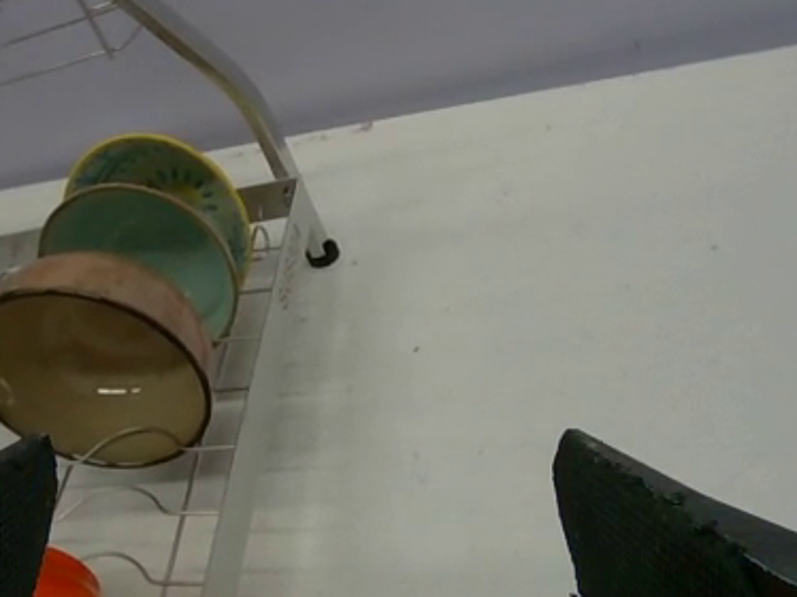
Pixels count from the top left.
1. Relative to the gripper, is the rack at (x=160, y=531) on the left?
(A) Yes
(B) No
(A) Yes
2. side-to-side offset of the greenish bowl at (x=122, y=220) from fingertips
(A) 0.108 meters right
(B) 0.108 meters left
(B) 0.108 meters left
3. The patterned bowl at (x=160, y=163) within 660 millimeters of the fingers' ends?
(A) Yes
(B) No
(A) Yes
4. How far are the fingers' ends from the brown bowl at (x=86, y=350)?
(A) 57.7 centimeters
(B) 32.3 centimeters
(B) 32.3 centimeters
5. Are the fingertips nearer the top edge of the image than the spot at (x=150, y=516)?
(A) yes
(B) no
(A) yes
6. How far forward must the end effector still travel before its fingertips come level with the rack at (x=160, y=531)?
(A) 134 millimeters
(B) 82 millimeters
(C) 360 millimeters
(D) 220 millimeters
(A) 134 millimeters
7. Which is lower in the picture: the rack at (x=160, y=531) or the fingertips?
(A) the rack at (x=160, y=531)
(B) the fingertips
(A) the rack at (x=160, y=531)
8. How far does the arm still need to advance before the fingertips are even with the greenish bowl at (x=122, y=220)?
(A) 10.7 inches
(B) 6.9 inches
(A) 10.7 inches
